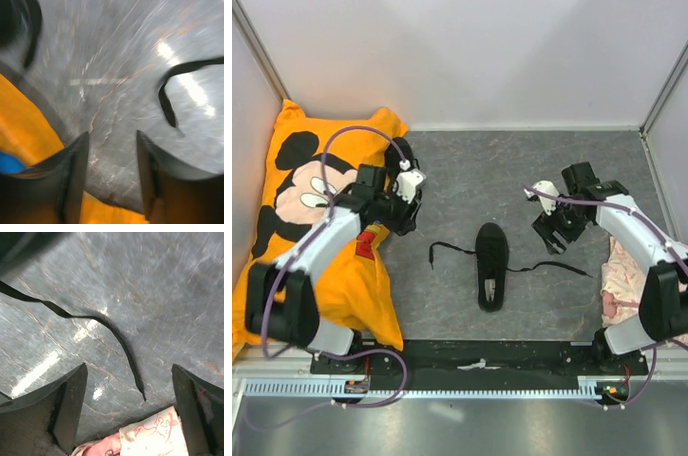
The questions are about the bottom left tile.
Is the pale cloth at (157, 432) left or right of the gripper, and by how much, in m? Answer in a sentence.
The horizontal offset in the image from the tool tip to the pale cloth at (157, 432) is 0.038 m right.
